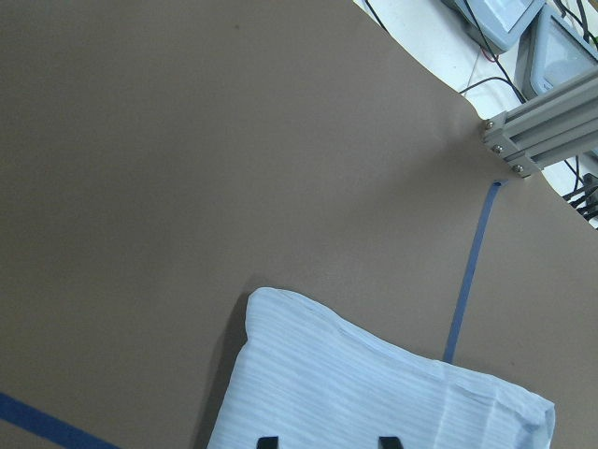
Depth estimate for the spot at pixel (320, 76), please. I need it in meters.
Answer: 0.359 m.
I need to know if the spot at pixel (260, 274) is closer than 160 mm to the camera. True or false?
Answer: False.
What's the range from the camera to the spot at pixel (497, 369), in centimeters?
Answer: 37.1 cm.
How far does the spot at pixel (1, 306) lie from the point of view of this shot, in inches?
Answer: 8.4 in.
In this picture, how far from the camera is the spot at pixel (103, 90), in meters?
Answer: 0.267 m.
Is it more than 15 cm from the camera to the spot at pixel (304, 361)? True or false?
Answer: True.
